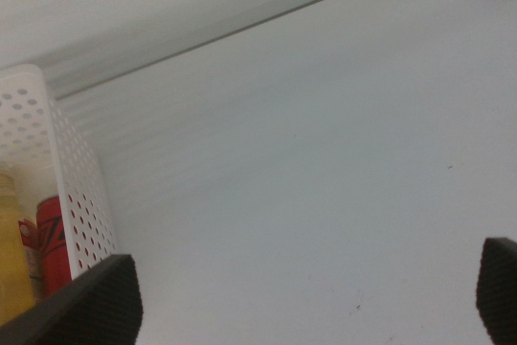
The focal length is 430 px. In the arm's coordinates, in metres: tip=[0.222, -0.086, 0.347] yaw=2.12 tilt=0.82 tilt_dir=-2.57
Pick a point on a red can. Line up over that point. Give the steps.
Red can: at (53, 242)
Going straight down, the gripper lands: below the picture
Gap right in the picture ≈ -0.240 m
Gap up in the picture ≈ 0.099 m
Picture right, in the arm's axes = (cos(yaw), sin(yaw)) = (cos(2.12), sin(2.12)) = (-0.522, 0.853)
Picture up, in the arm's axes = (-sin(yaw), cos(yaw)) = (-0.853, -0.522)
Move = gap right · picture right + gap up · picture up = -0.240 · (-0.522, 0.853) + 0.099 · (-0.853, -0.522) = (0.041, -0.256) m
Target = tip + move = (0.222, -0.086) + (0.041, -0.256) = (0.263, -0.342) m
Length of the move = √(0.041² + (-0.256)²) = 0.259 m
Lined up already (within 0.02 m)? 0.259 ≥ 0.02, so no
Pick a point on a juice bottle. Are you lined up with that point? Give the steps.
Juice bottle: at (4, 262)
Going straight down, the gripper lands: below the picture
Gap right in the picture ≈ -0.286 m
Gap up in the picture ≈ 0.084 m
Picture right, in the arm's axes = (cos(yaw), sin(yaw)) = (cos(2.12), sin(2.12)) = (-0.522, 0.853)
Picture up, in the arm's axes = (-sin(yaw), cos(yaw)) = (-0.853, -0.522)
Move = gap right · picture right + gap up · picture up = -0.286 · (-0.522, 0.853) + 0.084 · (-0.853, -0.522) = (0.078, -0.288) m
Target = tip + move = (0.222, -0.086) + (0.078, -0.288) = (0.300, -0.374) m
Length of the move = √(0.078² + (-0.288)²) = 0.298 m
Lined up (within 0.02 m)? 0.298 ≥ 0.02, so no
